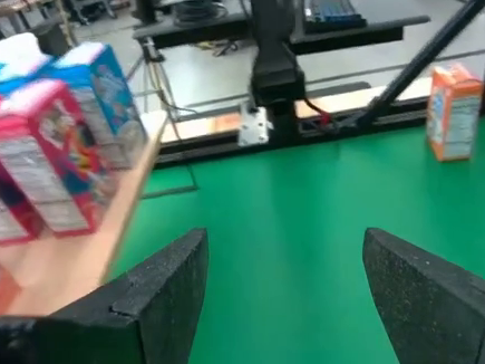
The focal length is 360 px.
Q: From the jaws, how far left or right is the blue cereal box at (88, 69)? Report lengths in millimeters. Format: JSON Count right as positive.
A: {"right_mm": -171}
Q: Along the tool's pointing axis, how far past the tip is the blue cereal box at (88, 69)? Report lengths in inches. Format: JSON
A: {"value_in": 10.4}
